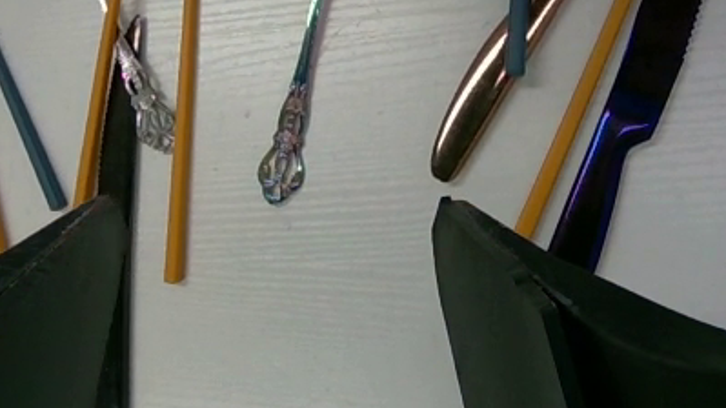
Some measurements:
<question>Suppose the gripper grabbed at its current spot and missed the black knife at x=121, y=139; from the camera's view, was the miss to the right or left of the black knife at x=121, y=139? Format: JSON</question>
<answer>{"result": "right"}</answer>
<question>After mirroring the image left-to-right, would the black knife at x=121, y=139 sit to the right or left of the blue knife at x=663, y=30? Format: JSON</question>
<answer>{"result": "right"}</answer>
<question>If the camera had to face away from the blue knife at x=663, y=30, which way would it rotate, left or right? Format: JSON</question>
<answer>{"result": "left"}</answer>
